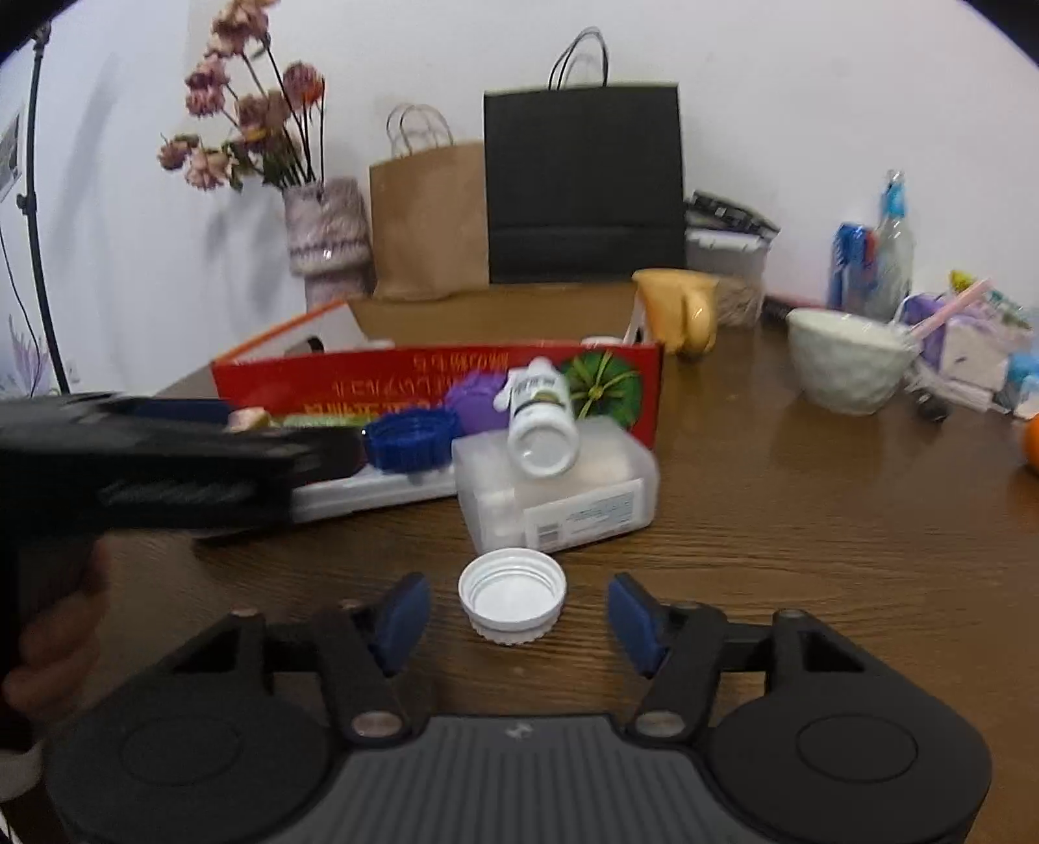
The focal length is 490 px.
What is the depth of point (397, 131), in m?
0.62
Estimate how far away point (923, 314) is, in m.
0.39
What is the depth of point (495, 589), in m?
0.18
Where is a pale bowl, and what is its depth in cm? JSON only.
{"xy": [845, 367], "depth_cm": 30.7}
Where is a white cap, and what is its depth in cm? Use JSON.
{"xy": [512, 595], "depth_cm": 17.8}
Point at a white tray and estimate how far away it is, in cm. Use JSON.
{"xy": [364, 497], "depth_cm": 24.6}
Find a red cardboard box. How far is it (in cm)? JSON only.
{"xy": [429, 384], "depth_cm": 29.2}
